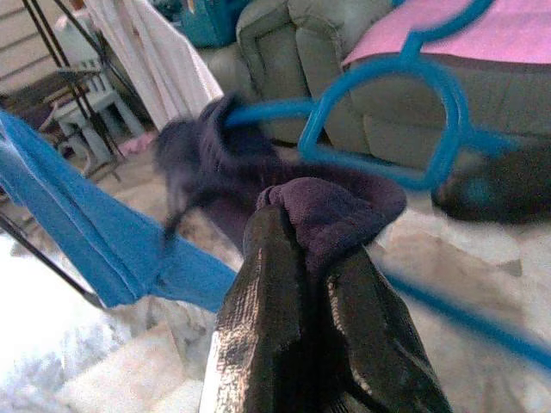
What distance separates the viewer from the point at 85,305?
3.619 feet

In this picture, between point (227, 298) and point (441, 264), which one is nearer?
point (227, 298)

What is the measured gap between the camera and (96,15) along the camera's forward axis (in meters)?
0.722

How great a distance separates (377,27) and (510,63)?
360 mm

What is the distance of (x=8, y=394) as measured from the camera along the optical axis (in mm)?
944

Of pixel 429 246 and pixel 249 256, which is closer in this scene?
pixel 249 256

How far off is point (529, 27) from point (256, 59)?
29.37 inches

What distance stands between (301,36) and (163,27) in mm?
483

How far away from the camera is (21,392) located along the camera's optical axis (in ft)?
3.074

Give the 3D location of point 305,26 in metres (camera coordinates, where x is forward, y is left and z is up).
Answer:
(0.968, -0.075, 0.505)

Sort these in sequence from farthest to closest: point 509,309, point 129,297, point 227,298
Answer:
point 509,309, point 129,297, point 227,298

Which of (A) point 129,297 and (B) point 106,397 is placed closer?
(A) point 129,297

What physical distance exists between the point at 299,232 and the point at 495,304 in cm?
90.3

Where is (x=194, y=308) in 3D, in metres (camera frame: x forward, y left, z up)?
(0.978, 0.237, -0.288)

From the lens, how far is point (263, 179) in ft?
0.399

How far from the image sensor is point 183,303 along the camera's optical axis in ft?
3.276

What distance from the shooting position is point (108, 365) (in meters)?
0.924

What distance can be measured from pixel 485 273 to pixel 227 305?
0.952 metres

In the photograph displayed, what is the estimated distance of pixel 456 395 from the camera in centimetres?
68.5

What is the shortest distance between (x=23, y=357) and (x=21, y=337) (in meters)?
0.086

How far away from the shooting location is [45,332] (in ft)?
3.509

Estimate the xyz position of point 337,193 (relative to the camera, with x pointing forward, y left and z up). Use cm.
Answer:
(8.1, -1.4, 0.3)

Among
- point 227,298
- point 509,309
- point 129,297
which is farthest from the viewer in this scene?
point 509,309
